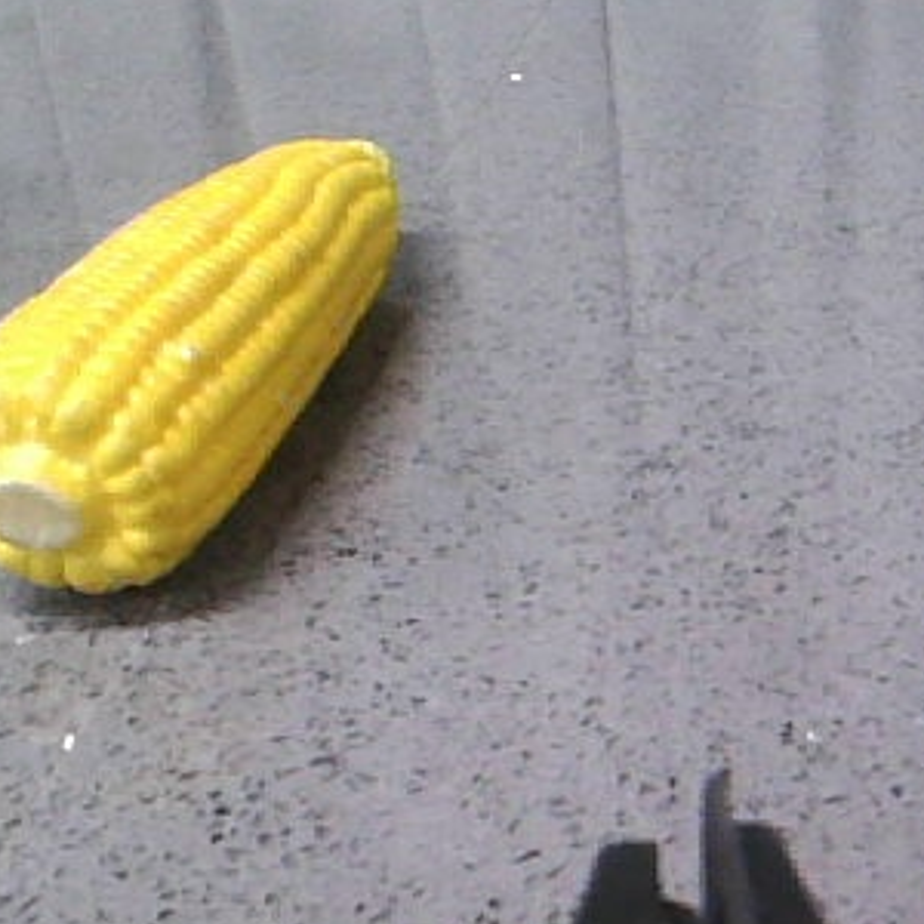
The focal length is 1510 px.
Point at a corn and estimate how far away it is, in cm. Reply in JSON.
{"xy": [115, 411], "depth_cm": 25.1}
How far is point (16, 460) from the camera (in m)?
0.248
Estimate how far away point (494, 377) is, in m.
0.345
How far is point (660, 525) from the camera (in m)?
0.287
